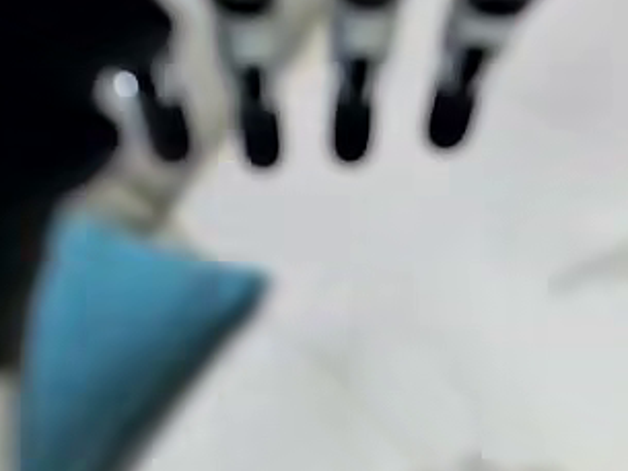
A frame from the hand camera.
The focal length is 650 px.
Given 50 mm, is the point at (11, 367) nearer the camera than that? Yes or no? Answer: No.
Find the real distance, not the image one, between the point at (11, 367) and the point at (449, 145). Answer: ~119 mm.
Find out if the point at (17, 381) is farther than 130 mm from the camera
Yes or no? Answer: No.
The point at (130, 79) or the point at (52, 177), farther from camera? Answer: The point at (130, 79).
Find the distance between the point at (23, 360) and the camera. Answer: ~89 mm.
Range to the point at (449, 145)? Answer: ~169 mm.
Where along the depth axis is the point at (5, 227), counting from the camera? Answer: ~73 mm.
how far is the point at (130, 79) from the point at (17, 381) in real life Answer: ~90 mm.
